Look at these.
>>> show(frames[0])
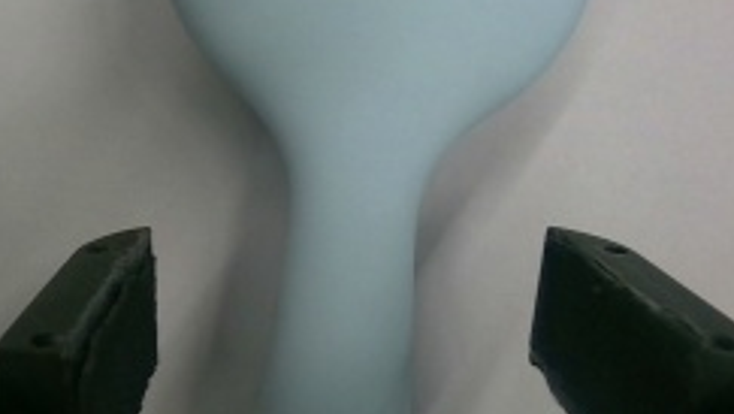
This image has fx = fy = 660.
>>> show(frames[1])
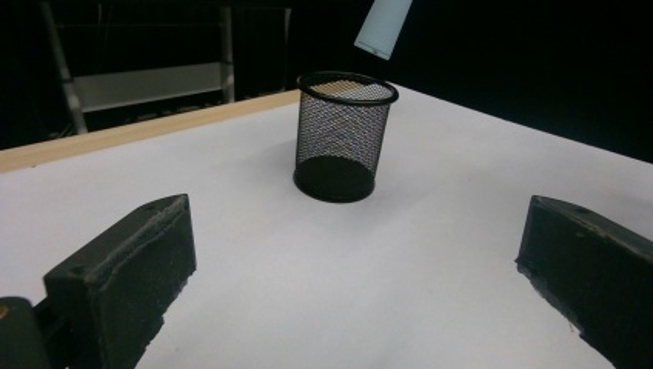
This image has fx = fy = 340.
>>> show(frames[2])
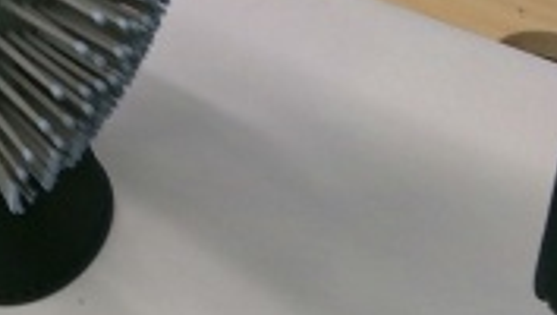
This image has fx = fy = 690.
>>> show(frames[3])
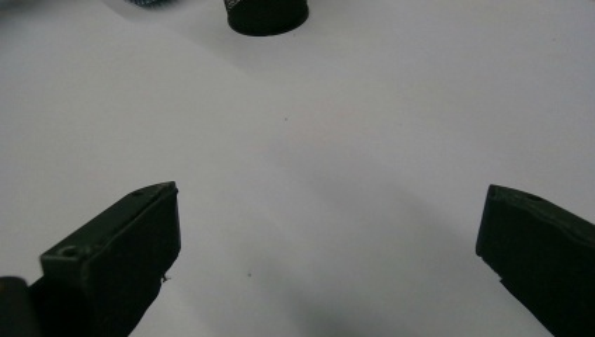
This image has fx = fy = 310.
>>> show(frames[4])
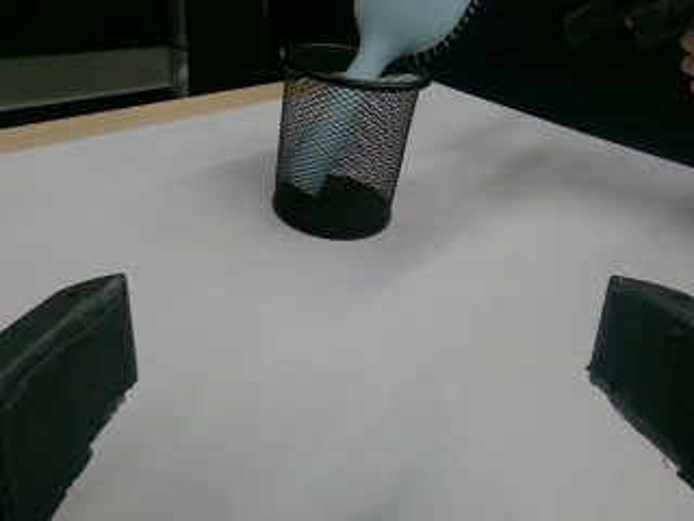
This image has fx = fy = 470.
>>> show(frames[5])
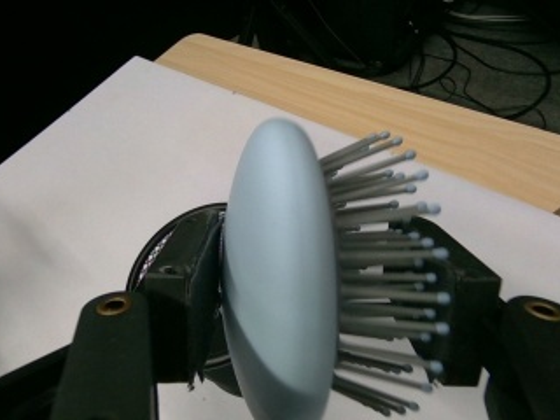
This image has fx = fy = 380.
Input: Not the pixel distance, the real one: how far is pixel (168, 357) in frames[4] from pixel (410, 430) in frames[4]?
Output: It comes to 11.0 cm.
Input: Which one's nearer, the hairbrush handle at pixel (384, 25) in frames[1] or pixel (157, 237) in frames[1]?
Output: Pixel (157, 237) in frames[1] is closer to the camera.
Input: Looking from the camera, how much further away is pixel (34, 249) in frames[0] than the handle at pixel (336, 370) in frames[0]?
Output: by 4.1 cm
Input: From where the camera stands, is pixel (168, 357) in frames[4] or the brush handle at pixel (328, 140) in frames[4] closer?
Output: Pixel (168, 357) in frames[4].
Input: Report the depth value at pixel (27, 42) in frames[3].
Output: Pixel (27, 42) in frames[3] sits about 32.8 cm away.
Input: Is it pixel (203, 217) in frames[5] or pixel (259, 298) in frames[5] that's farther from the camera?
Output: The more distant is pixel (203, 217) in frames[5].
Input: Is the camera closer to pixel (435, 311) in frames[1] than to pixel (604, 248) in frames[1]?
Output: No
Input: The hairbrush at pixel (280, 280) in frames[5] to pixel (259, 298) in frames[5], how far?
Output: I'd say 0.6 cm.
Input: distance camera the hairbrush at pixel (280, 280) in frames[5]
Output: It's about 6.9 cm away.
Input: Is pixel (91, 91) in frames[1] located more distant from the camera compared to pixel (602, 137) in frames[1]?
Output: Yes
